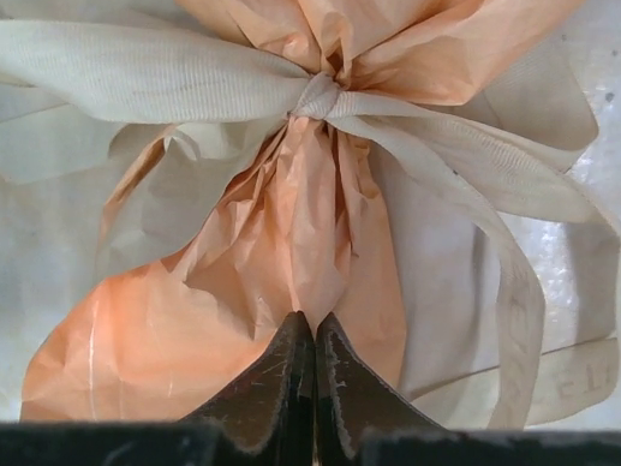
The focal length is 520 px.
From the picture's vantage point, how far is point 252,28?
13.5 cm

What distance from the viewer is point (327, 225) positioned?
0.458 ft

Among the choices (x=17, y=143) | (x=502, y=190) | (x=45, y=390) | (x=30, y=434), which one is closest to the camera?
(x=30, y=434)

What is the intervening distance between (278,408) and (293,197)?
6.9 centimetres

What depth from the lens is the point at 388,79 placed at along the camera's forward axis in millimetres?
137

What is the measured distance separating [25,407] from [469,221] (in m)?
0.166

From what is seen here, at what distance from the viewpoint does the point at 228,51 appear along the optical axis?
0.438 ft

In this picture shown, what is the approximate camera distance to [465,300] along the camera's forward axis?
0.184 metres

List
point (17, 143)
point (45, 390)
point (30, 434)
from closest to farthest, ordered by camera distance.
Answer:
point (30, 434) < point (45, 390) < point (17, 143)

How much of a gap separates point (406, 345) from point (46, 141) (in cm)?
16.0

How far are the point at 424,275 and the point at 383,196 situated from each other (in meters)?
0.032

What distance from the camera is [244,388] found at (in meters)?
0.089

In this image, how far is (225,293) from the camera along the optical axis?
0.494 ft

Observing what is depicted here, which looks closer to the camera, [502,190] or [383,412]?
[383,412]

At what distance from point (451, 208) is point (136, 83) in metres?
0.105

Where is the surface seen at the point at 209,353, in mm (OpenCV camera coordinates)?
(-30, 36, 156)

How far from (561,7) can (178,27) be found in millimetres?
121

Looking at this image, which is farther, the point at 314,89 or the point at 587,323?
the point at 587,323

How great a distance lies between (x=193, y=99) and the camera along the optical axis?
5.30 inches

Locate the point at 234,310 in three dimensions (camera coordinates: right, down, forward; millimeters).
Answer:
(-22, 22, 150)

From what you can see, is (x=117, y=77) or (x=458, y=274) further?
(x=458, y=274)

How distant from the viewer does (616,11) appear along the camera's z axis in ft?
0.486

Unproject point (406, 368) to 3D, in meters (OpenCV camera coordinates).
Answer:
(0.037, 0.052, 0.197)
